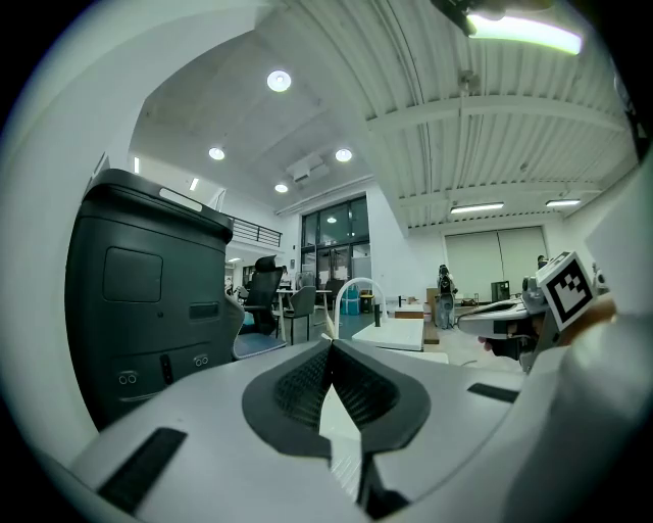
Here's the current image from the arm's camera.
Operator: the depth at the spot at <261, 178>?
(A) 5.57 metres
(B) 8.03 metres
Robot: (A)
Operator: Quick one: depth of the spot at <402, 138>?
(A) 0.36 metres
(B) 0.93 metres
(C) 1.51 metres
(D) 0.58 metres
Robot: (C)
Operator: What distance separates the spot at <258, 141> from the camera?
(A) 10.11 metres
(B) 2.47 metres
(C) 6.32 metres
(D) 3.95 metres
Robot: (D)
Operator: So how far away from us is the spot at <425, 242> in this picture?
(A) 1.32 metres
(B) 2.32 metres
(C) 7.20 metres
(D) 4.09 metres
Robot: (D)
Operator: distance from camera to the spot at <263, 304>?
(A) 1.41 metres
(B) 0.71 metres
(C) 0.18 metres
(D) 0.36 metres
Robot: (A)
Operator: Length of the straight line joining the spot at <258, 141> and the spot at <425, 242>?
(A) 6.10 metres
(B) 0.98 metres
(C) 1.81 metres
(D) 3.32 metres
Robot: (A)
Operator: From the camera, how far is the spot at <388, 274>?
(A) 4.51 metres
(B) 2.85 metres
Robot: (A)
